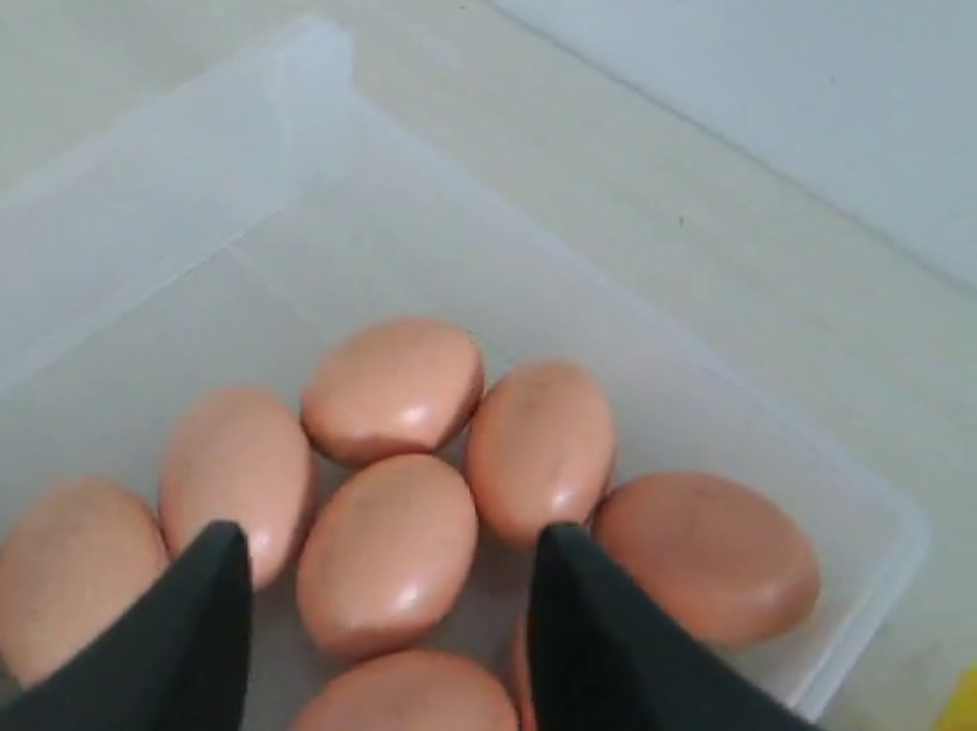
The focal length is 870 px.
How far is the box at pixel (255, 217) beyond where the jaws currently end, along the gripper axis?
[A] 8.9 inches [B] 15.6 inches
A
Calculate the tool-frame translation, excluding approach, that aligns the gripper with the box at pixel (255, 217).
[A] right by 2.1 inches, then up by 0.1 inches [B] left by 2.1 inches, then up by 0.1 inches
B
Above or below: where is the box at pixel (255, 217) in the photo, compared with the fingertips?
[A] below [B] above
B
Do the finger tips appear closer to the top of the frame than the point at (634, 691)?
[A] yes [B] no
A
